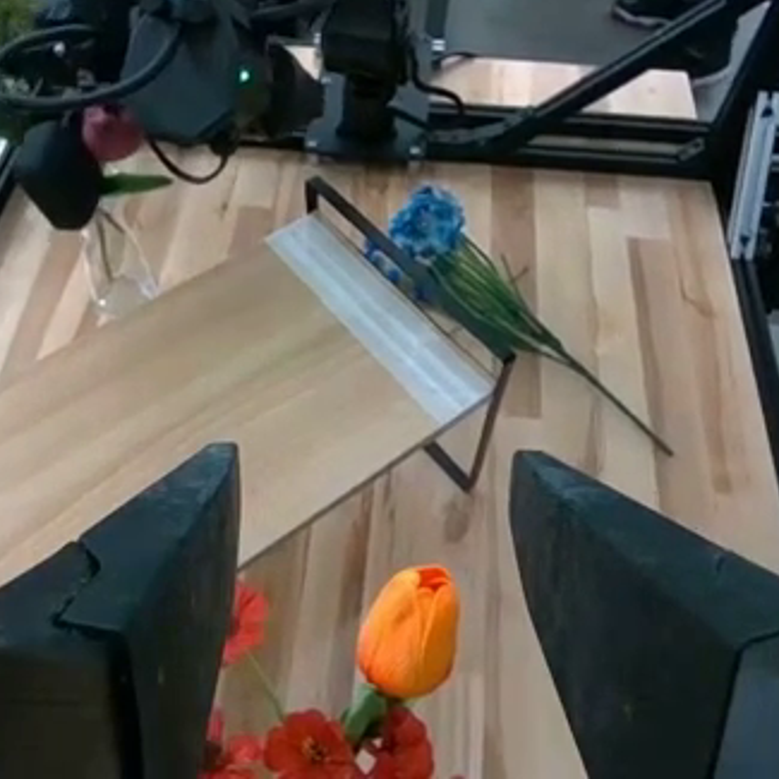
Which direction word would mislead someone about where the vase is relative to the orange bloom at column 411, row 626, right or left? right
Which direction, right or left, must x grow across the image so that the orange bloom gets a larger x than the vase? right
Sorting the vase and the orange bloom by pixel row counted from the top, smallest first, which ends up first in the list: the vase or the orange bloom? the vase
